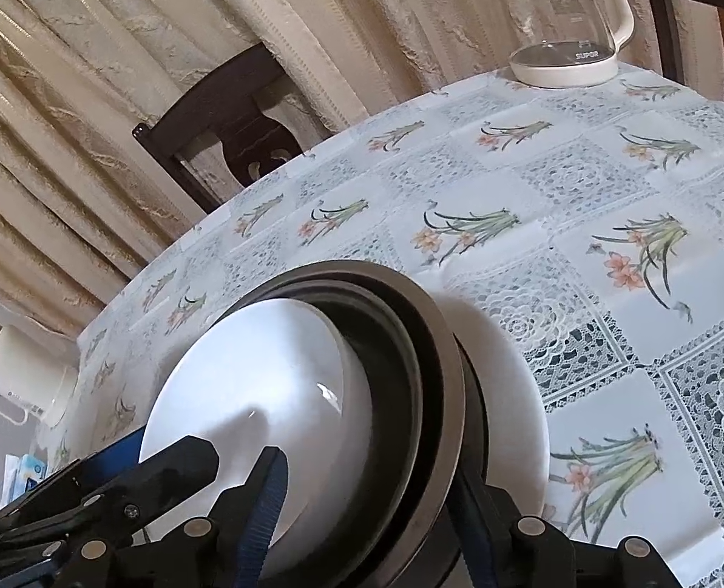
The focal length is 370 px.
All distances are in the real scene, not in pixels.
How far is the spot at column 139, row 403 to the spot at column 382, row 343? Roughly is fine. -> about 34cm
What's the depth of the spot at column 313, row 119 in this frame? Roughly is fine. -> about 76cm
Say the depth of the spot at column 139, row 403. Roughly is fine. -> about 34cm
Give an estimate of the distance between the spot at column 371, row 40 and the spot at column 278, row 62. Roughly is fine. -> about 18cm
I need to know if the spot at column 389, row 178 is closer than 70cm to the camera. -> yes
